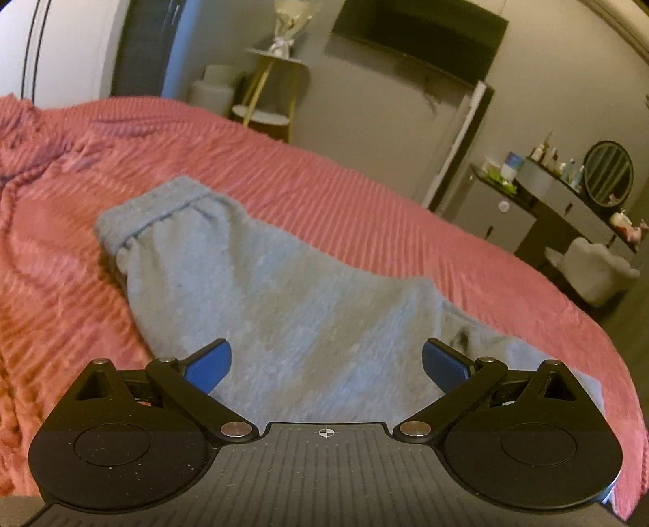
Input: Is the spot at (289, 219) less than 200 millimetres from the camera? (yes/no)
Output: no
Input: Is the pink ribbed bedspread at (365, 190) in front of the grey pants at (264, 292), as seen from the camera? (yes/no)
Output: no
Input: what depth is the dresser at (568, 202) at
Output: 1243 millimetres
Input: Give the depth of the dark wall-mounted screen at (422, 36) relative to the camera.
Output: 1432 millimetres
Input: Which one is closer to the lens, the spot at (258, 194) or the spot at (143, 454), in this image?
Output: the spot at (143, 454)
